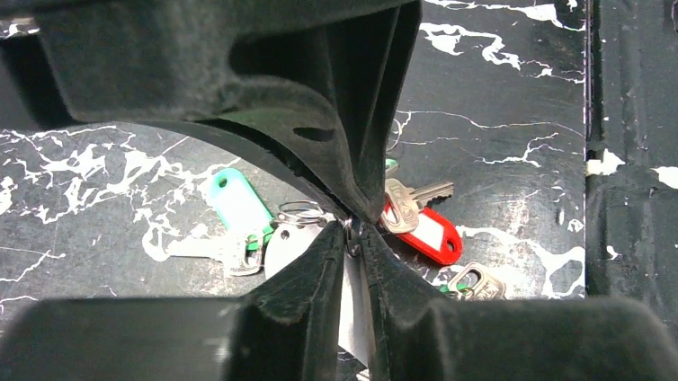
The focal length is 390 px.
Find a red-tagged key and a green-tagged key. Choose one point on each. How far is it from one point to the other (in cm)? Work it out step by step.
Red-tagged key: pixel (434, 238), depth: about 17.4 cm
Green-tagged key: pixel (244, 213), depth: about 20.1 cm
Offset in the image plane: about 9.4 cm
Depth offset = 20.1 - 17.4 = 2.7 cm
Straight-line distance = sqrt(offset in the image plane^2 + depth offset^2) = sqrt(9.4^2 + 2.7^2) = 9.8 cm
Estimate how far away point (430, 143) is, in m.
0.206
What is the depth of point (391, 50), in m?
0.117
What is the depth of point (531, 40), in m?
0.226
